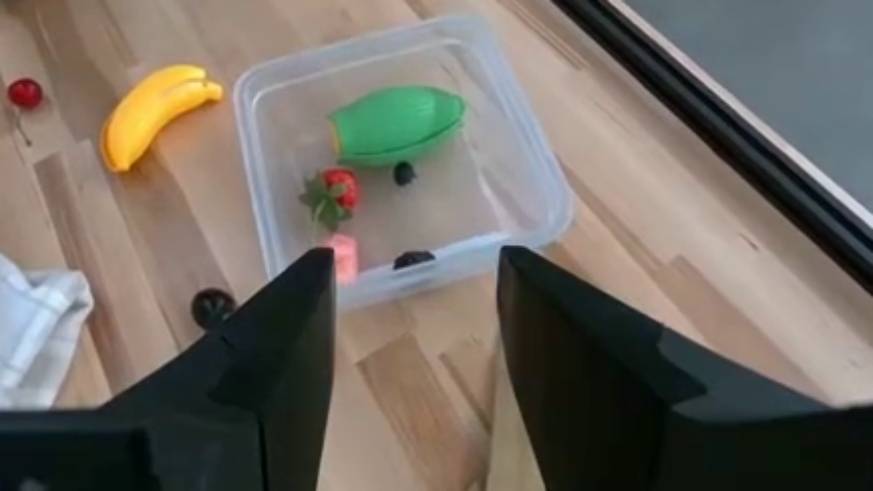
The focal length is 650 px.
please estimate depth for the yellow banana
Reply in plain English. Roughly 47.3 cm from the viewpoint.
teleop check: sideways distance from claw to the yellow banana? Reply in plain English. Something like 14.5 cm to the left.
